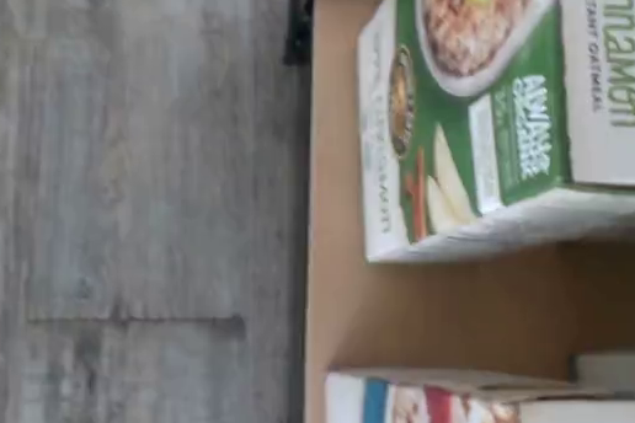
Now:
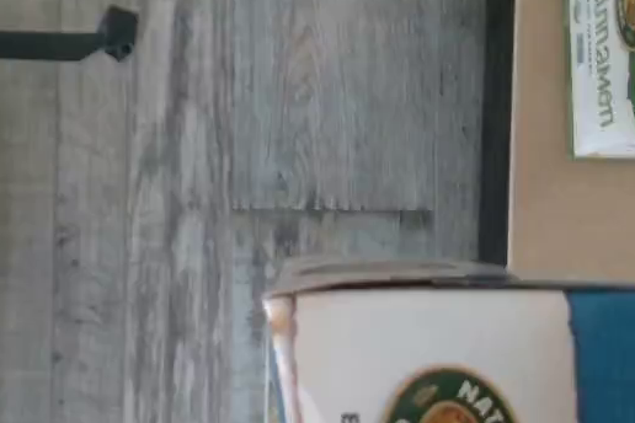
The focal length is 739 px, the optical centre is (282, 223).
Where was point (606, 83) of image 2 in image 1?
[384, 190]
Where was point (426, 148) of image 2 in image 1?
[240, 255]
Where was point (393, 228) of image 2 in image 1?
[203, 337]
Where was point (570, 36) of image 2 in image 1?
[360, 145]
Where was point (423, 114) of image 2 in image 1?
[238, 221]
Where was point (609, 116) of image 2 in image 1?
[388, 222]
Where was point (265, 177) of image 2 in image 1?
[66, 284]
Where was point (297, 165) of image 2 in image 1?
[103, 271]
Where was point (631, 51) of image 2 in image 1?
[400, 159]
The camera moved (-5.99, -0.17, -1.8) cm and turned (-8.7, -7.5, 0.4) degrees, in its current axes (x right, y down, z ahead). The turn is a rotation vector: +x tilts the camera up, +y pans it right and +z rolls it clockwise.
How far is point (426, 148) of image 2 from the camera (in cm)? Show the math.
Same point in image 1: (240, 255)
Lens distortion: small
Without the rotation = (240, 255) rotated by (8.7, 7.5, -0.4) degrees = (337, 142)
Disparity in x = 337 - 426 = -89 px
Pixels from centre = 337 - 282 = 55 px
Depth = (focal length * move right - pixels from centre * move ahead) / disparity = (739 * (-5.99) - 55 * (-1.8)) / (-89) = (-4426.61 - (-99)) / (-89) = -4327.61 / (-89) = 48.6 cm
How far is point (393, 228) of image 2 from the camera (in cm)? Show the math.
Same point in image 1: (203, 337)
Lens distortion: small
Without the rotation = (203, 337) rotated by (8.7, 7.5, -0.4) degrees = (301, 224)
Disparity in x = 301 - 393 = -92 px
Pixels from centre = 301 - 282 = 19 px
Depth = (focal length * move right - pixels from centre * move ahead) / disparity = (739 * (-5.99) - 19 * (-1.8)) / (-92) = (-4426.61 - (-34.2)) / (-92) = -4392.41 / (-92) = 47.7 cm
